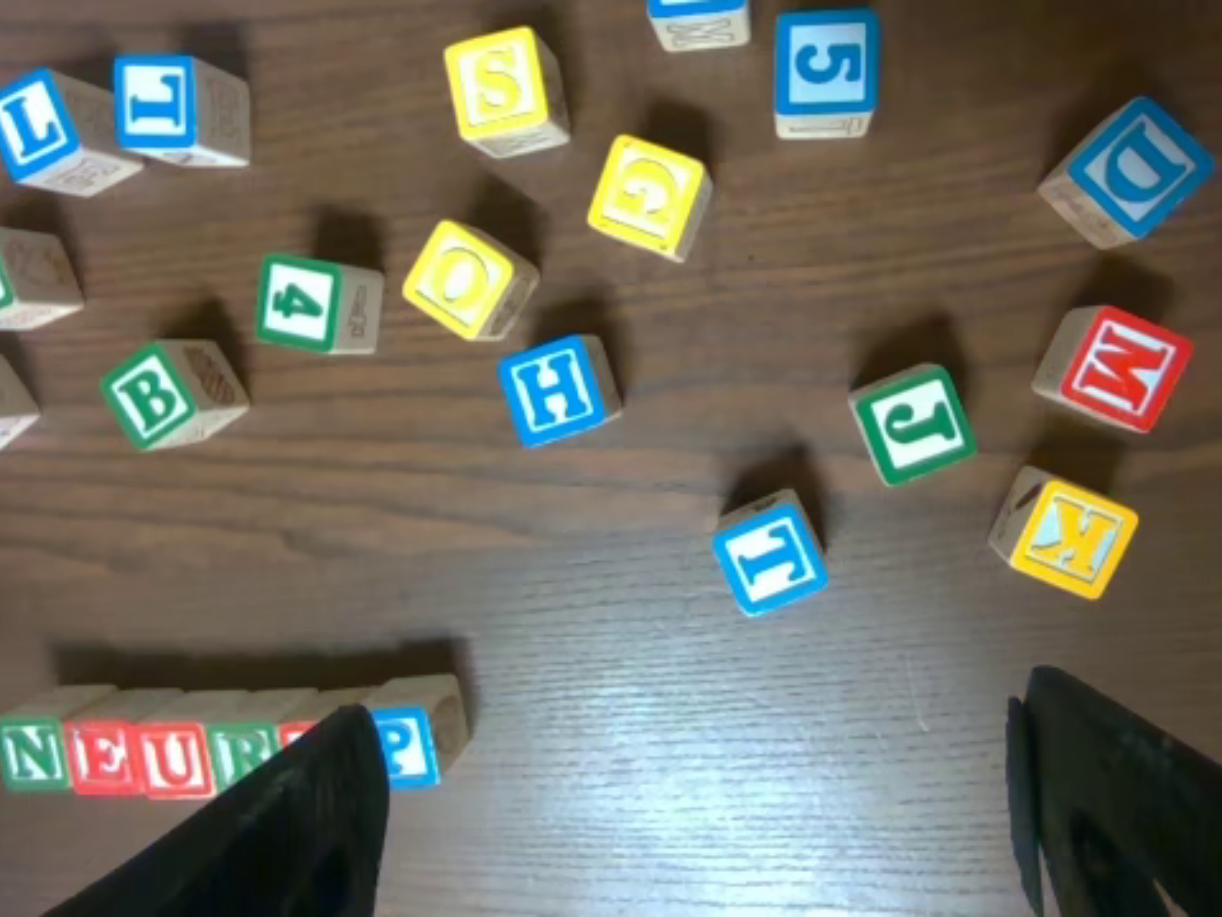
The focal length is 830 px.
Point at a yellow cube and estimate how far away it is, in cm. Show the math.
Pixel: (653, 194)
Edge pixels: (602, 179), (703, 216)
Apparent span = √((703 - 602)² + (216 - 179)²) = 108 px
Physical span ≈ 3.4 cm
Depth = focal length · physical span / apparent span = 830 · 3.4 / 108 = 26.1 cm
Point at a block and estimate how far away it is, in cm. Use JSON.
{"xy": [49, 115], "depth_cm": 28.3}
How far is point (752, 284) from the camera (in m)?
0.288
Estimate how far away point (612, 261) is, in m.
0.294
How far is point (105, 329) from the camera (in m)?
0.324
